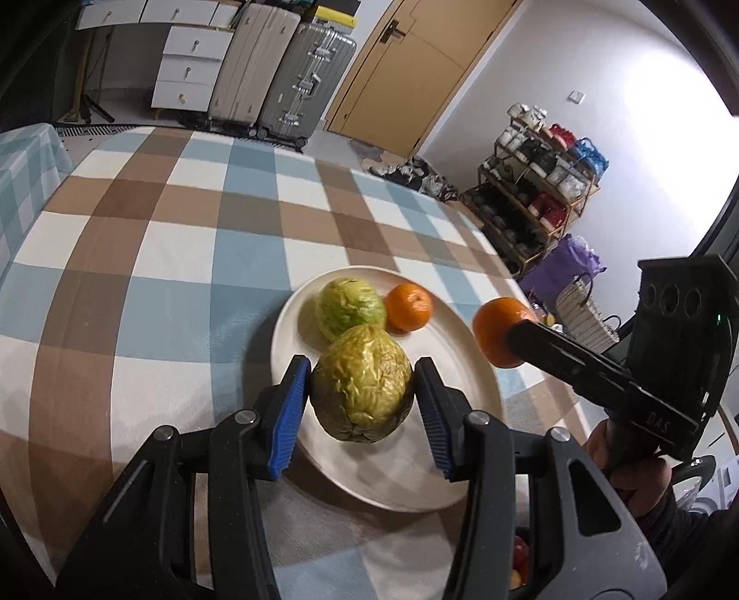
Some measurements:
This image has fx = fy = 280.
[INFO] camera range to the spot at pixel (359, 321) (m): 0.229
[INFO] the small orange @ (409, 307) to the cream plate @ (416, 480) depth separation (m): 0.093
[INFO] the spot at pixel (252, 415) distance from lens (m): 0.077
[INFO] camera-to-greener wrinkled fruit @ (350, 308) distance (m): 0.229
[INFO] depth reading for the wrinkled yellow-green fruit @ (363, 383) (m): 0.105
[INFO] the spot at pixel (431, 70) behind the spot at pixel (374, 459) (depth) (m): 2.106
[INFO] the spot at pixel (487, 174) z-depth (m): 2.010
